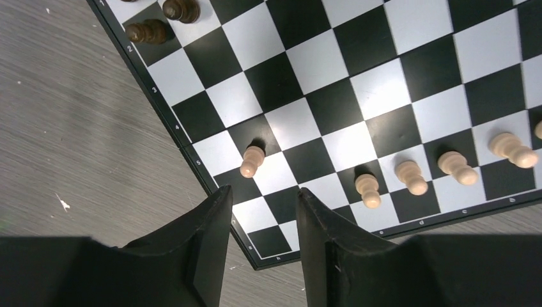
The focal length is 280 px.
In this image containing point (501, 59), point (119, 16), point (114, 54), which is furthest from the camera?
point (114, 54)

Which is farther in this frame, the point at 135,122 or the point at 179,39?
the point at 135,122

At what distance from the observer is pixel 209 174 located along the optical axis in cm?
22.9

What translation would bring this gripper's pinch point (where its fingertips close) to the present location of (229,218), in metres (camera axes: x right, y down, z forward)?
(-0.016, 0.012, -0.013)

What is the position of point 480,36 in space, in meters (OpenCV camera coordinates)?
(0.126, -0.071, 0.161)

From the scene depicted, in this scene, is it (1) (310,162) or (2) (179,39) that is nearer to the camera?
(2) (179,39)

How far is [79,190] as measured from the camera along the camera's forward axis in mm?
279

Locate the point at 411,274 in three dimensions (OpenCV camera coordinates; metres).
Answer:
(0.019, 0.016, 0.036)

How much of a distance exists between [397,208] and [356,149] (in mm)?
62

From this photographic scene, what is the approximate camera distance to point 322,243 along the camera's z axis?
7.6 centimetres

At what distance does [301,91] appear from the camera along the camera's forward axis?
0.189 meters

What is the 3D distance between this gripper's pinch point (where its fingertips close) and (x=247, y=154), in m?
0.062

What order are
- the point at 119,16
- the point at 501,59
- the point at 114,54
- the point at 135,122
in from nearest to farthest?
the point at 501,59 < the point at 119,16 < the point at 114,54 < the point at 135,122

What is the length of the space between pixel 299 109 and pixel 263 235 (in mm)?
121

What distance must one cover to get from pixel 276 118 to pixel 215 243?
0.118 meters

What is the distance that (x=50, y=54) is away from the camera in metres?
0.220

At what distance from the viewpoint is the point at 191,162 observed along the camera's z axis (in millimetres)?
226

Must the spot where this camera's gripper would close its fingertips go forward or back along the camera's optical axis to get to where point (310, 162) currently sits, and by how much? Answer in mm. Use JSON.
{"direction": "forward", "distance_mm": 61}

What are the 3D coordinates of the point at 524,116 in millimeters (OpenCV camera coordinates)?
(165, -26, 176)

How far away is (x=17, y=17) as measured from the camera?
8.32 inches

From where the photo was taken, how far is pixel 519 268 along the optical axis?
3.1cm

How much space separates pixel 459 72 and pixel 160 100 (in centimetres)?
20.3

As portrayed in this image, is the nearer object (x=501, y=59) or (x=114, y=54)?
(x=501, y=59)

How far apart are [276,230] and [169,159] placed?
4.52 inches

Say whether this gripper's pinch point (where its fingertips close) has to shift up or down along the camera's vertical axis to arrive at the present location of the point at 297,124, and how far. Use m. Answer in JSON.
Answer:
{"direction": "up", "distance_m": 0.041}

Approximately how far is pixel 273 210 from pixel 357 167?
0.077 metres

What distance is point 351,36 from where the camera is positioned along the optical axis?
17.0 centimetres
